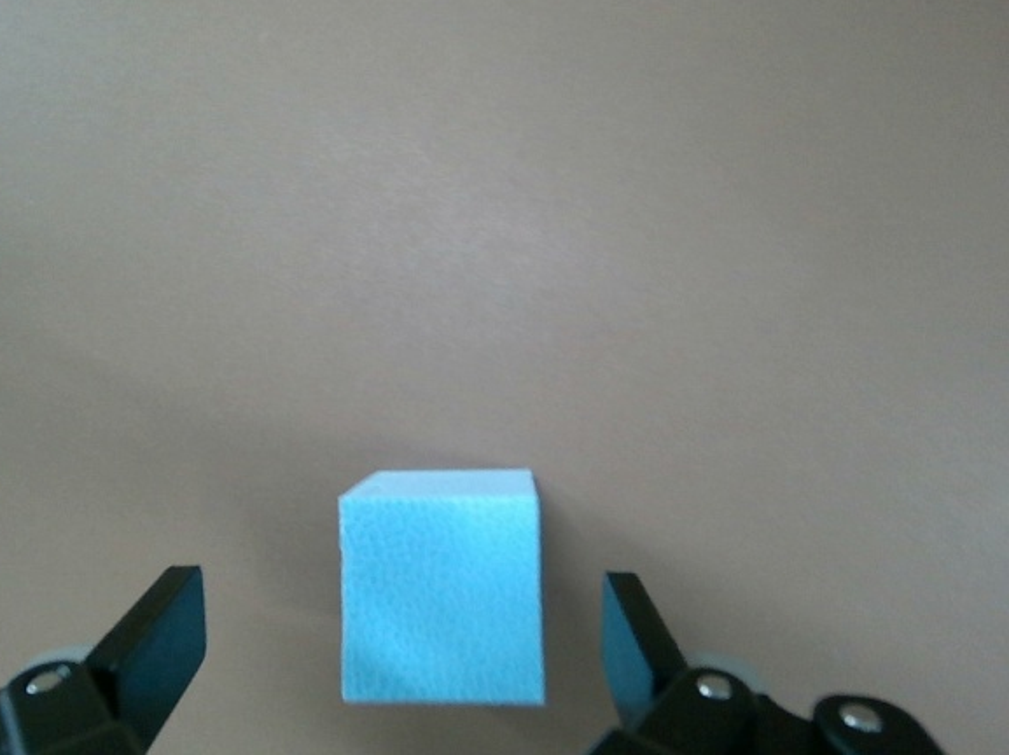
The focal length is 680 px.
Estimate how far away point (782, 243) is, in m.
0.256
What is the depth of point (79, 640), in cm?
26.3
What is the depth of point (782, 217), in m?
0.256
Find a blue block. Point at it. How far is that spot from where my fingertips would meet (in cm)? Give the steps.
Where the fingertips would meet: at (409, 584), depth ~ 16.4 cm
Blue block: at (445, 586), depth ~ 18.2 cm
Forward = object depth - fingertip depth = 18.2 - 16.4 = 1.8 cm
Right of the fingertips ~ 0.8 cm
Down from the fingertips ~ 0.7 cm
Total distance = sqrt(forward**2 + right**2 + down**2) = sqrt(1.8**2 + 0.8**2 + 0.7**2) = 2.1 cm
